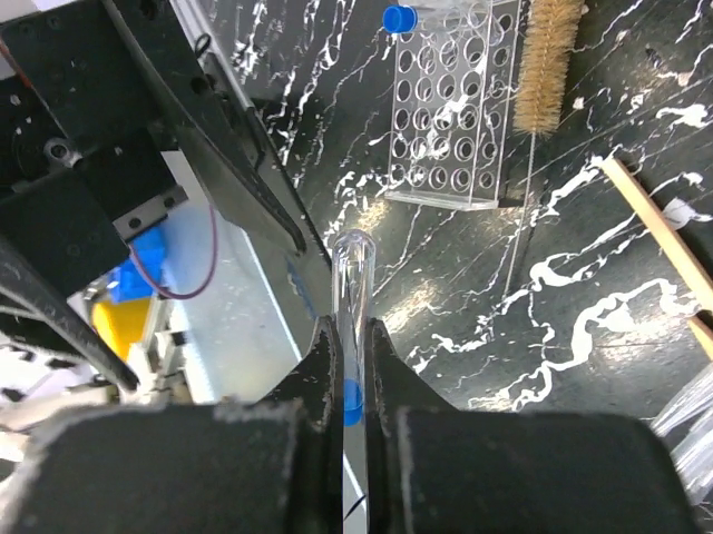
Let me know the depth of point (622,324). [inches] Approx. 9.5 inches.
Estimate how far from the lens point (98,147) is. [inches] Approx. 7.3 inches.
What's the distance to point (672,171) from the camera position? [inches] Approx. 8.4 inches.
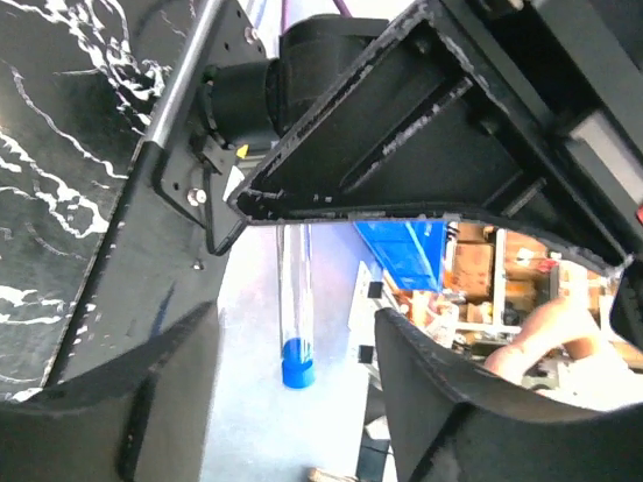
Let me know the depth of point (196,236). [inches] Approx. 14.1 inches.
Estimate how far from the lens point (579,142) is. [inches] Approx. 4.7 inches.
What's the distance to point (488,210) from the camera position? [inches] Approx. 5.5 inches.
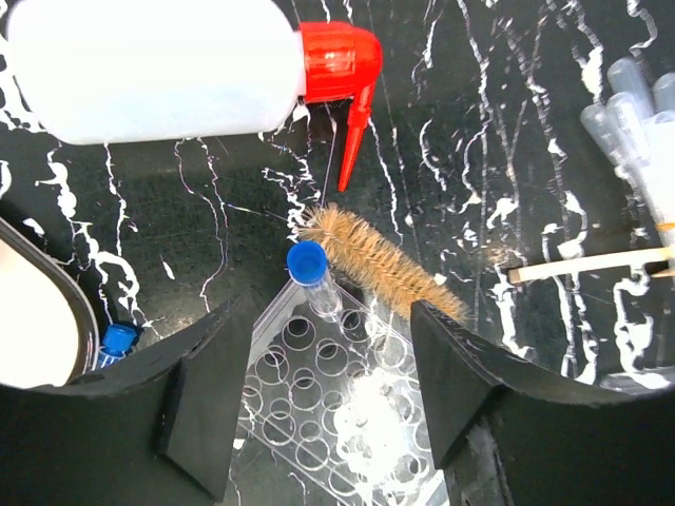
Let me know the depth of point (478,205). [inches] Approx. 9.0 inches.
Estimate how far from the lens point (580,279) is. [inches] Approx. 9.2 inches.
What's the distance to point (515,71) from the camera position? [inches] Approx. 9.3 inches.
